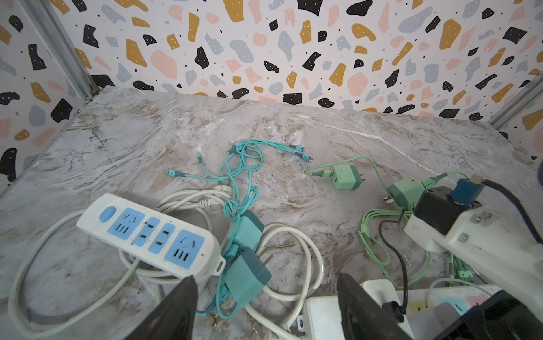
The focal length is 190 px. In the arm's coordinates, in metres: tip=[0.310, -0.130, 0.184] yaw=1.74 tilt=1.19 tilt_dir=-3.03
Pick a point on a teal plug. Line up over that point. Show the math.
Teal plug: at (247, 275)
Where the gripper would land: (248, 323)
Error right in the image ≈ -0.006 m
Error up in the image ≈ 0.038 m
Image right, in the arm's axes = (cos(yaw), sin(yaw)) = (cos(1.74), sin(1.74)) = (-0.168, 0.986)
Image up, in the arm's axes = (-sin(yaw), cos(yaw)) = (-0.986, -0.168)
Move = error right × image right + error up × image up = -0.006 × (-0.168, 0.986) + 0.038 × (-0.986, -0.168) = (-0.036, -0.012) m
New position = tip + move = (0.310, -0.130) + (-0.036, -0.012) = (0.274, -0.142) m
Distance to move = √((-0.036)² + (-0.012)²) = 0.038 m
Lined up already (within 0.02 m)? 0.038 ≥ 0.02, so no
